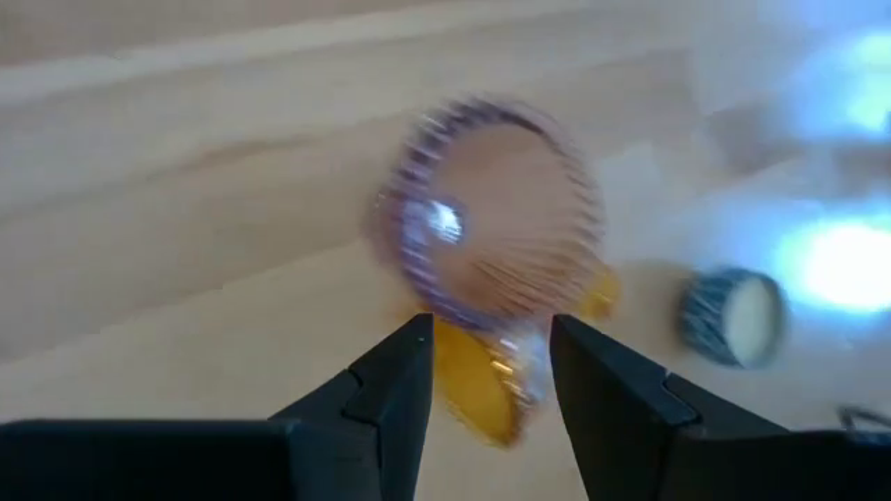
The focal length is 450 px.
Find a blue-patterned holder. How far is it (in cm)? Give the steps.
Position in the image: (706, 294)
Opposite edges: (723, 363), (742, 269)
Size in pixels = √((742 - 723)² + (363 - 269)²) = 96 px
Real size ≈ 5.8 cm
Distance = focal length · real size / size in pixels = 450 · 5.8 / 96 = 27.2 cm
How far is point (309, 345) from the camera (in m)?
0.197
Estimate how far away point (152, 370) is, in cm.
17.2
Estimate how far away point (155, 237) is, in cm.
17.1
